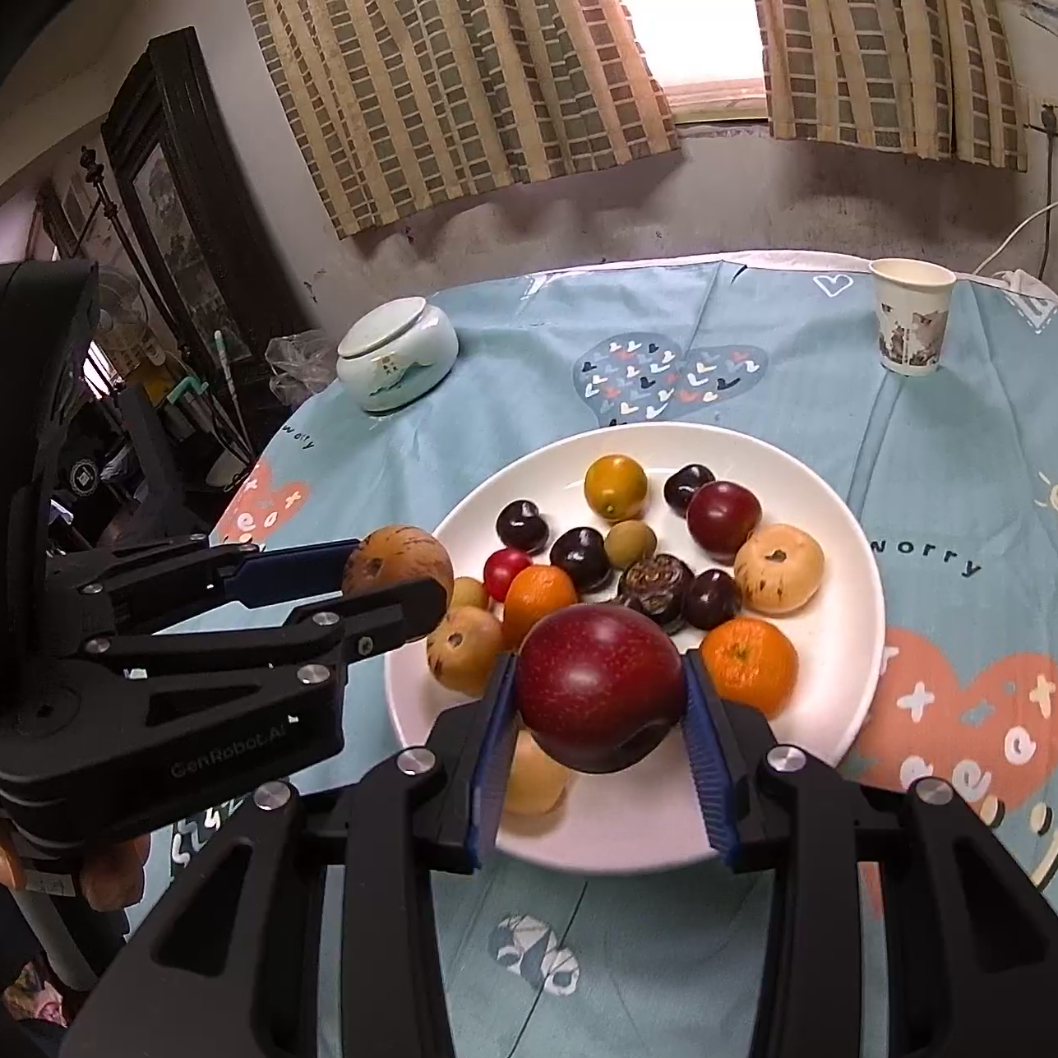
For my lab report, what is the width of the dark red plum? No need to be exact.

The breadth of the dark red plum is about 38 millimeters.

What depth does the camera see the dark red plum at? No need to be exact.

The image puts the dark red plum at a depth of 97 millimeters.

